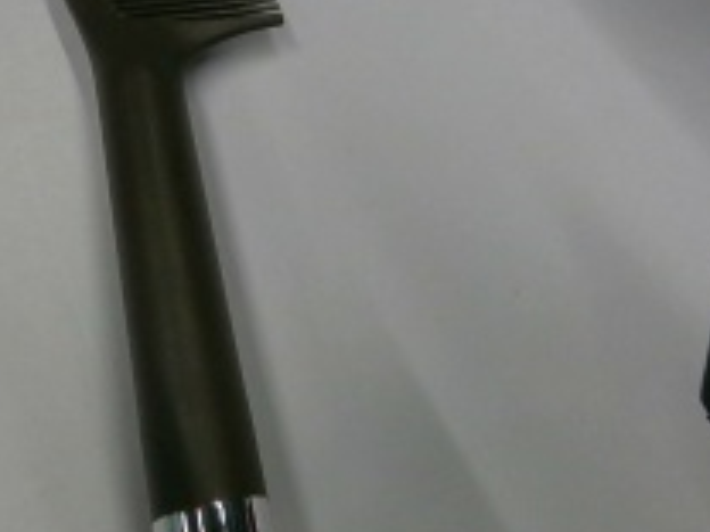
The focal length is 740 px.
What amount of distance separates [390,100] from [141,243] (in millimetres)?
70

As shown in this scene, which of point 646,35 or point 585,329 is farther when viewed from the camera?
point 646,35

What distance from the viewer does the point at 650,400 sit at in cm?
15.1

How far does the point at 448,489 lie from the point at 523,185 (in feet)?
0.222

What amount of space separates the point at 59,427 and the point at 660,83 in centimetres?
15.5

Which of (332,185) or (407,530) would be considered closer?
(407,530)

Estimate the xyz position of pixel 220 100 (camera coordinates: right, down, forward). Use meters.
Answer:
(-0.032, -0.039, 0.170)

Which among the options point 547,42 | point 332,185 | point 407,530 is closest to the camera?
point 407,530

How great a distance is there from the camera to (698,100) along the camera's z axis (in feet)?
0.595

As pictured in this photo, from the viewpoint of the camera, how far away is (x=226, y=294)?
0.151m

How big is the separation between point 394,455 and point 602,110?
95 millimetres

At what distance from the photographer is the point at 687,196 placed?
6.71 inches

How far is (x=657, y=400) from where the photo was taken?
151 mm

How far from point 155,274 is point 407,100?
0.075 metres

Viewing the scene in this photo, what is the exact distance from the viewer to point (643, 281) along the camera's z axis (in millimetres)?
161

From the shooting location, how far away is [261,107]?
0.557ft

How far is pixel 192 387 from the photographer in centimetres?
12.4

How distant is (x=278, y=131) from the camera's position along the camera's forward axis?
0.168 m

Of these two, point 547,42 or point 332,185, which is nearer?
point 332,185

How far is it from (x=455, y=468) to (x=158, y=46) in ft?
0.354

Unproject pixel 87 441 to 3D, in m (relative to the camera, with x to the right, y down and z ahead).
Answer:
(-0.050, 0.033, 0.137)

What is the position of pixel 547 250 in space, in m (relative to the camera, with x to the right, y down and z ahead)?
(0.040, -0.004, 0.162)

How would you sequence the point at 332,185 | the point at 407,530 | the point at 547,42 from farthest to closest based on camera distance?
the point at 547,42, the point at 332,185, the point at 407,530
